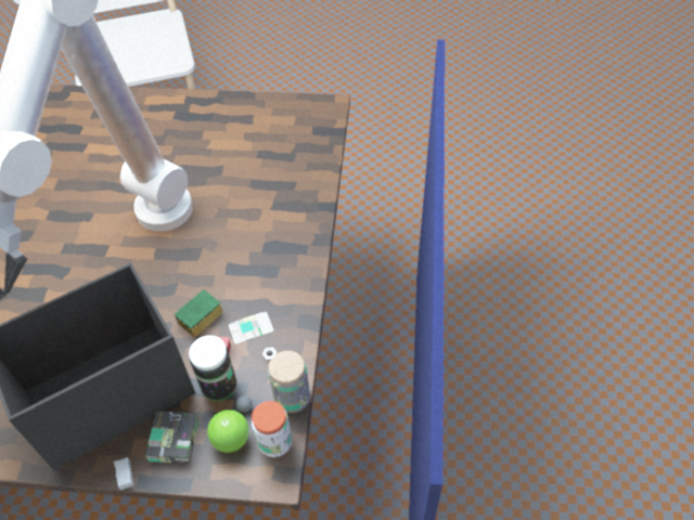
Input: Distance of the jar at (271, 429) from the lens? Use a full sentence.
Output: The distance between the camera and the jar at (271, 429) comes out to 1.30 m.
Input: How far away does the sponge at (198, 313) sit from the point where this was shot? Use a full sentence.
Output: The sponge at (198, 313) sits 1.55 m from the camera.
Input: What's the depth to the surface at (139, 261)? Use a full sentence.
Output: The depth of the surface at (139, 261) is 1.69 m.
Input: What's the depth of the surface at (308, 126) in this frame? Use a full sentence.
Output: The picture puts the surface at (308, 126) at a depth of 1.96 m.
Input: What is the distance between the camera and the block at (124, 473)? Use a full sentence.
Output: The range from the camera to the block at (124, 473) is 1.36 m.
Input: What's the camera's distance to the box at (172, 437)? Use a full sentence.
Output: The camera sees the box at (172, 437) at a depth of 1.39 m.
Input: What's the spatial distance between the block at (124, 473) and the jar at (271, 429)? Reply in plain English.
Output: Straight-line distance, the block at (124, 473) to the jar at (271, 429): 0.30 m.
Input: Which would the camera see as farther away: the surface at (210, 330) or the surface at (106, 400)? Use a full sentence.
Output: Measured from the camera, the farther of the surface at (210, 330) and the surface at (106, 400) is the surface at (210, 330).
